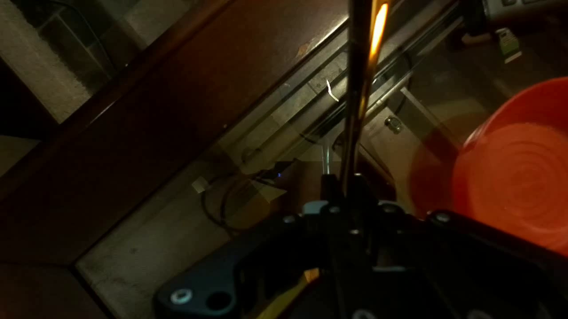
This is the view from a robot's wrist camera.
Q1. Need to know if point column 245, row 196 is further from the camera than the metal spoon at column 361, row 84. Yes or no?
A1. yes

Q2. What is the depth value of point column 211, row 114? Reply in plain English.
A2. The camera is 0.227m from point column 211, row 114.

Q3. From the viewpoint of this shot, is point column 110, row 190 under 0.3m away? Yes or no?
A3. yes

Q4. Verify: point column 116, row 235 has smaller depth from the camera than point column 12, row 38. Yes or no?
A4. yes

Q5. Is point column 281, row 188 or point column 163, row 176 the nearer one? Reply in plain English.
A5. I'd say point column 163, row 176.

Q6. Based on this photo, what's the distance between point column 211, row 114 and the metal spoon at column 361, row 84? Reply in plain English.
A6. Straight line: 0.132m.

